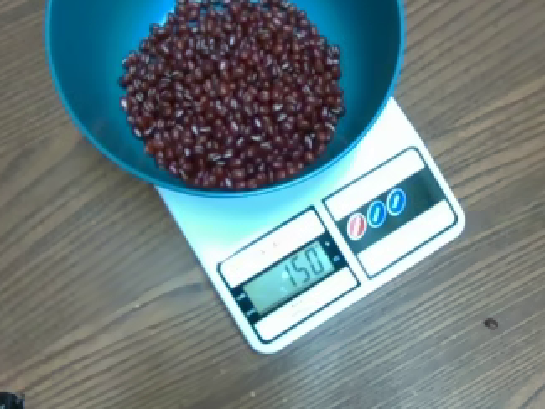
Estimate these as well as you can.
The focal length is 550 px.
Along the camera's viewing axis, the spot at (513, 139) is thirty-six centimetres out.
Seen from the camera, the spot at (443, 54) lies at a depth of thirty-seven centimetres.
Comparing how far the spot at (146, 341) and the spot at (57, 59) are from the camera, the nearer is the spot at (57, 59).
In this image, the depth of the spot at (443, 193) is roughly thirty-three centimetres.
